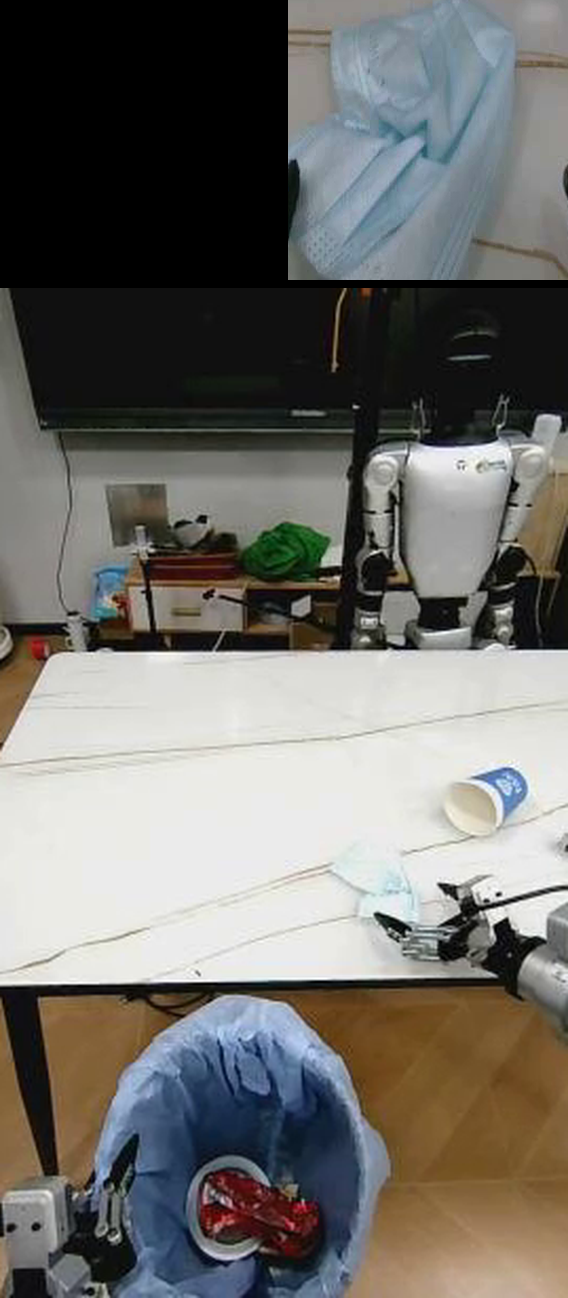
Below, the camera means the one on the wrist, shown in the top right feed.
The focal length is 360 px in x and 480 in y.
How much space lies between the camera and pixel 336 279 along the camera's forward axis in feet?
0.359

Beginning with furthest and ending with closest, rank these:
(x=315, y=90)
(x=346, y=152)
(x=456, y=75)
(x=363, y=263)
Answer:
(x=315, y=90) → (x=456, y=75) → (x=346, y=152) → (x=363, y=263)

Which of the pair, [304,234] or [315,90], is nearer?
[304,234]

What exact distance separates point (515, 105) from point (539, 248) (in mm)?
61

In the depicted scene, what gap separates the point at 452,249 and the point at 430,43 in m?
0.085

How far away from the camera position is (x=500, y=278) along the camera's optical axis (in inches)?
4.69

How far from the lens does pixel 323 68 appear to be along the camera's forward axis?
0.659 feet

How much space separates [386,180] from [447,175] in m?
0.022

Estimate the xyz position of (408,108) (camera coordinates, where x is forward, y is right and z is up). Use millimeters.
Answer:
(154, -9, 10)

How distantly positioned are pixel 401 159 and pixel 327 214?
3.1 centimetres

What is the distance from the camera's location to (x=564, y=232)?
0.424 ft

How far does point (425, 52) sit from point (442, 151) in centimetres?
4.8

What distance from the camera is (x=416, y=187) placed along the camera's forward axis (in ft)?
0.430

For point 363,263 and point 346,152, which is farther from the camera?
point 346,152

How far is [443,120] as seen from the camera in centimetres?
14.7

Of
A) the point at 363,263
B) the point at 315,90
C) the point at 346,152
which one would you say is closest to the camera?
the point at 363,263

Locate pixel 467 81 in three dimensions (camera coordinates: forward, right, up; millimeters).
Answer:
(159, 16, 19)

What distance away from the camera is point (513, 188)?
0.142 m

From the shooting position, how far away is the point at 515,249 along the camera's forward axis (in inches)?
4.96

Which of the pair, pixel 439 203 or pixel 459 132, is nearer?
pixel 439 203

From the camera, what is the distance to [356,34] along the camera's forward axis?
0.647 feet

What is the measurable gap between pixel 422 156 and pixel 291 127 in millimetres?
70

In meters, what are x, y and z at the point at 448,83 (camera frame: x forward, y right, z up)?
(0.159, 0.008, 0.018)
